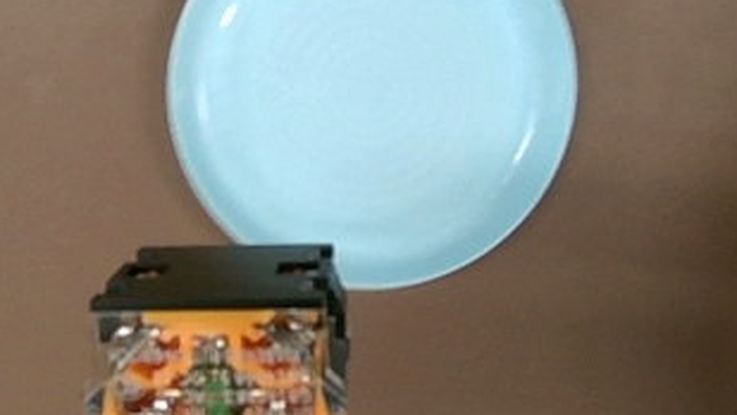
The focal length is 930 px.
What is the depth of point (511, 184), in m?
0.436
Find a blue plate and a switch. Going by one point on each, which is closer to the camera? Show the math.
Blue plate: pixel (370, 82), depth ≈ 43.6 cm
Switch: pixel (220, 378), depth ≈ 13.0 cm
Comparison: 13.0 < 43.6
Closer: switch
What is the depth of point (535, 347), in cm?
45.8
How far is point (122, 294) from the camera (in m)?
0.136
